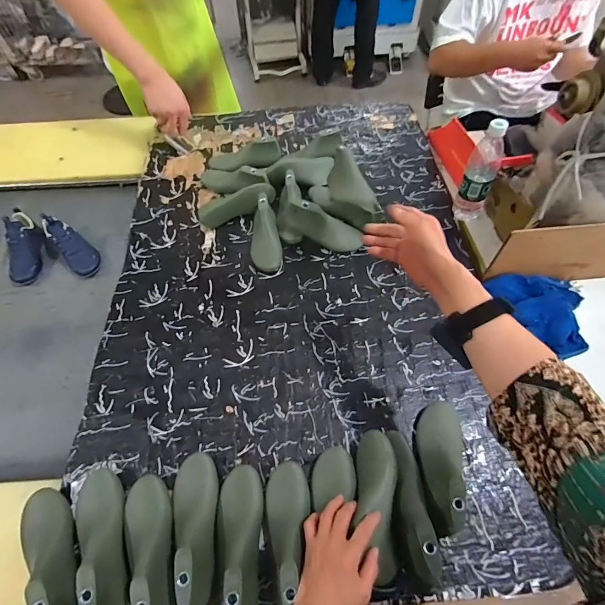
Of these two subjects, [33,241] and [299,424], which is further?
[33,241]

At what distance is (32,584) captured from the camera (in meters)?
0.44

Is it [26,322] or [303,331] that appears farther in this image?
[26,322]

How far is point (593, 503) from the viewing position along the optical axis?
24.7 cm

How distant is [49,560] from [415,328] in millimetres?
676

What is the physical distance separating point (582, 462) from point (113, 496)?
0.60 m

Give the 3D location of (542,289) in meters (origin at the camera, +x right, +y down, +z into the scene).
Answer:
(0.504, -0.027, 0.731)

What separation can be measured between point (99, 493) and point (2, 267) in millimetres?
680

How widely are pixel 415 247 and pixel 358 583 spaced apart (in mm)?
407

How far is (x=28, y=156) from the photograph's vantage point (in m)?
1.08

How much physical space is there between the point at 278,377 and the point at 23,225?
0.77 meters

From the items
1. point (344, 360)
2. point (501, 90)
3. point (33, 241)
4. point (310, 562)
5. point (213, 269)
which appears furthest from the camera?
point (501, 90)

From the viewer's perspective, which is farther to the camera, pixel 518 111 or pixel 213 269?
pixel 518 111

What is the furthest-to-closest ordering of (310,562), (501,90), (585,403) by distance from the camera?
1. (501,90)
2. (310,562)
3. (585,403)

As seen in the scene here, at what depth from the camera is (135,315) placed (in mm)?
731

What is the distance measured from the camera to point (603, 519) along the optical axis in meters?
0.23

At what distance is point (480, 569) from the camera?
0.49 meters

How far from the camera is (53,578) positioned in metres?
0.45

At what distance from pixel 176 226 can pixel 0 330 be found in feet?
1.48

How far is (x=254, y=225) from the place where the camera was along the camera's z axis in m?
0.85

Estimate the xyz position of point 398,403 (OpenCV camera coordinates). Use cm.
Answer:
(17.0, 17.9, 61.9)

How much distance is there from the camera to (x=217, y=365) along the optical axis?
2.183ft

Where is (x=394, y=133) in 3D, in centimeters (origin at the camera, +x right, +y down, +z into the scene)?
(27.3, -50.2, 103.6)
